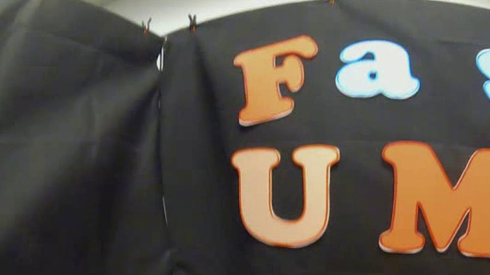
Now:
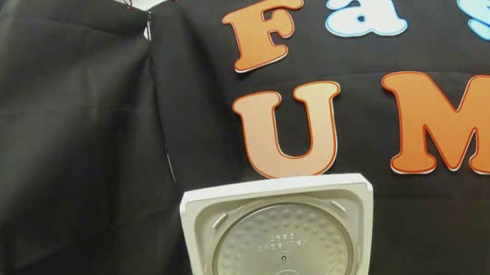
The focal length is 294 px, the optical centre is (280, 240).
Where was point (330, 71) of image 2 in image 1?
[333, 134]
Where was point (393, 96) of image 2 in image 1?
[392, 169]
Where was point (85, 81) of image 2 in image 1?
[90, 115]
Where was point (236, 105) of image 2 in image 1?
[236, 159]
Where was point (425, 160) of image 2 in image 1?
[414, 238]
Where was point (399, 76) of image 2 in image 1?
[401, 146]
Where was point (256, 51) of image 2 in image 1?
[262, 102]
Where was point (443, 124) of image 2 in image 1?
[437, 202]
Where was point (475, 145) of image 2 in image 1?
[467, 225]
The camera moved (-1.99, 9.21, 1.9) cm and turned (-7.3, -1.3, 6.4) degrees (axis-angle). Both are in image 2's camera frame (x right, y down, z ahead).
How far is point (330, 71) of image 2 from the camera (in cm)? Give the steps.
Match in image 1: (333, 134)
Lens distortion: too large to triangulate
Estimated depth ≈ 67.0 cm
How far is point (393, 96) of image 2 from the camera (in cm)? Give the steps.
Match in image 1: (392, 169)
Lens distortion: too large to triangulate
Estimated depth ≈ 62.5 cm
